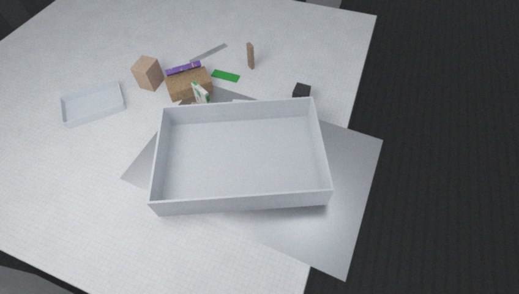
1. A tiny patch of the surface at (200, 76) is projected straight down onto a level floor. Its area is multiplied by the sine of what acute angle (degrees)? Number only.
90
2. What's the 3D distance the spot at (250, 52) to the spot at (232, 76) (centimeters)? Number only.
9.1
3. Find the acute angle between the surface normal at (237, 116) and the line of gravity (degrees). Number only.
90
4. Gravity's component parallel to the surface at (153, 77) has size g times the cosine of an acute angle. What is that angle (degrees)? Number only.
0
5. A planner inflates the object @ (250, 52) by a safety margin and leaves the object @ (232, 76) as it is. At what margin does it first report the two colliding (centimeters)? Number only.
4.6
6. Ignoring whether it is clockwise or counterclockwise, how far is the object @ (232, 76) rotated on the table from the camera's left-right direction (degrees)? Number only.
21
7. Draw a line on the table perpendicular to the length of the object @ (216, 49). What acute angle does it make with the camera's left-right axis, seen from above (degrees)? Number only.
54
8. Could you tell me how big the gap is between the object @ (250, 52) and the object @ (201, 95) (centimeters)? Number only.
20.0
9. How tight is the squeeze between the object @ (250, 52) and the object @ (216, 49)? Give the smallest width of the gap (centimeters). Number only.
12.3
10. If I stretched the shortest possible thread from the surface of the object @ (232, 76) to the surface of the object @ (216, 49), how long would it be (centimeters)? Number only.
7.2
